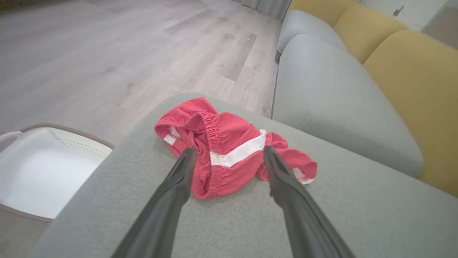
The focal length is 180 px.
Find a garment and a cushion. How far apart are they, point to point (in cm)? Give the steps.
Garment: pixel (221, 129), depth ≈ 26.8 cm
Cushion: pixel (214, 221), depth ≈ 24.5 cm
Difference across the image ≈ 13.2 cm
Depth difference = 26.8 − 24.5 = 2.3 cm
Straight-line distance = √(difference across the image² + depth difference²) = √(13.2² + 2.3²) = 13.4 cm
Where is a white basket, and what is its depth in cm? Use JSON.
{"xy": [43, 175], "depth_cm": 46.3}
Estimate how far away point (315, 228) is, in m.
0.057
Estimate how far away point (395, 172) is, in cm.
47.0
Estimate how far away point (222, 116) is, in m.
0.276
